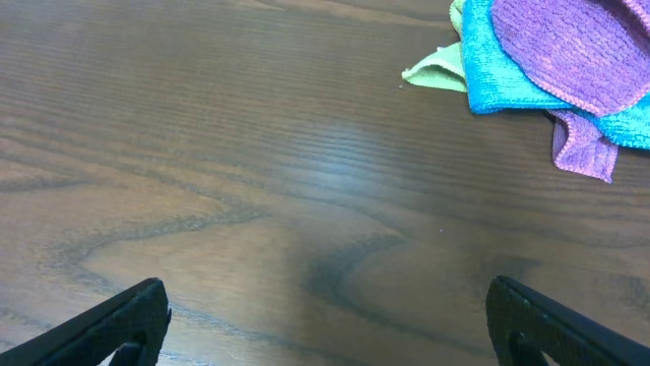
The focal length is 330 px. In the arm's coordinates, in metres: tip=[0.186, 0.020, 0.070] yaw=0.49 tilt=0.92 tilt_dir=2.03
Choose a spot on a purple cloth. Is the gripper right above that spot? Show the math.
Purple cloth: at (585, 153)
Going straight down, the gripper lands at: (317, 326)
Gap right in the picture ≈ 0.175 m
Gap up in the picture ≈ 0.105 m
Picture right, in the arm's axes = (cos(yaw), sin(yaw)) = (cos(0.49), sin(0.49)) = (0.882, 0.471)
Picture up, in the arm's axes = (-sin(yaw), cos(yaw)) = (-0.471, 0.882)
Move = gap right × picture right + gap up × picture up = 0.175 × (0.882, 0.471) + 0.105 × (-0.471, 0.882) = (0.105, 0.175) m
New position = tip + move = (0.186, 0.020) + (0.105, 0.175) = (0.291, 0.195) m
Length of the move = √(0.105² + 0.175²) = 0.204 m
Lined up (within 0.02 m)? 0.204 ≥ 0.02, so no
